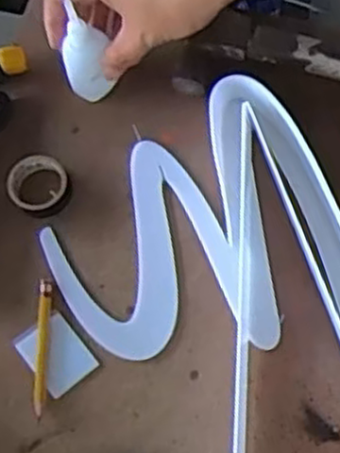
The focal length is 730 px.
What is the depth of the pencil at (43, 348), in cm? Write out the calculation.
Edges: (47, 280), (37, 417)
Physical size parallel to the image plane: about 9.9 cm
Apparent size = sqrt((47 - 37)^2 + (417 - 280)^2) = 137 px
Distance from the camera = focal length * physical size / apparent size = 730 * 9.9 / 137 = 52.8 cm
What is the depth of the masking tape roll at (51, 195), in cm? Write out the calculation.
Edges: (5, 185), (70, 185)
Physical size parallel to the image plane: about 4.9 cm
Apparent size = 70 - 5 = 65 px
Distance from the camera = focal length * physical size / apparent size = 730 * 4.9 / 65 = 55.0 cm
